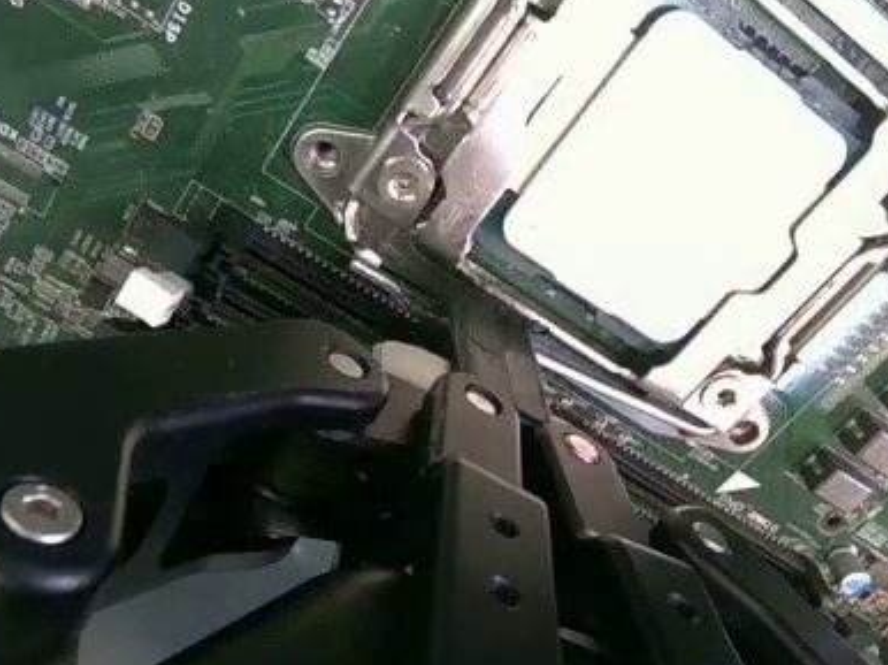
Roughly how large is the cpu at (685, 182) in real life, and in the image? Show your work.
Actual size ≈ 4.4 cm
Endpoints: (592, 303), (771, 72)
Apparent size = √((771 - 592)² + (303 - 72)²) = 292 px
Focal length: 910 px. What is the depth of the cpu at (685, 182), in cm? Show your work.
Depth = focal length · actual size / apparent size = 910 · 4.4 / 292 = 13.7 cm
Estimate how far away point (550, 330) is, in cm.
15.9
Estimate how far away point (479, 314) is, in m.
0.150
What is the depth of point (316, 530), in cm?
11.2
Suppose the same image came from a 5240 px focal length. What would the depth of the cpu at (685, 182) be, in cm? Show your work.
Depth = focal length · actual size / apparent size = 5240 · 4.4 / 292 = 79.0 cm
